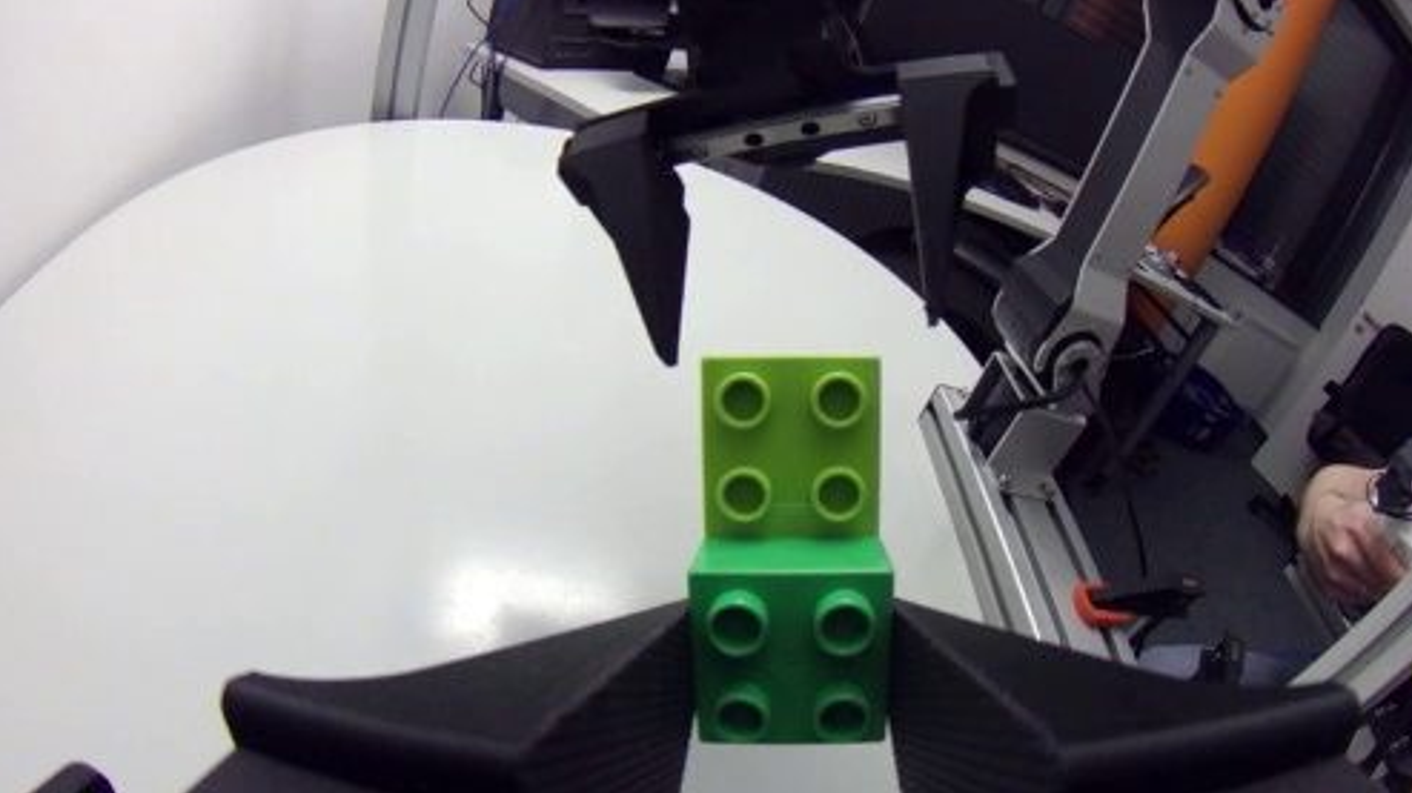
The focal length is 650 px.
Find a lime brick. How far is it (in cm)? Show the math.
Pixel: (789, 405)
Opposite edges: (703, 448), (877, 448)
Span in the image = 877 - 703 = 174 px
True span ~ 2.9 cm
Distance = focal length * true span / span in the image = 650 * 2.9 / 174 = 10.8 cm
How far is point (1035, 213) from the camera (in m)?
1.472
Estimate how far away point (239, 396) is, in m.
0.301
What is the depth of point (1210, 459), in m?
2.558
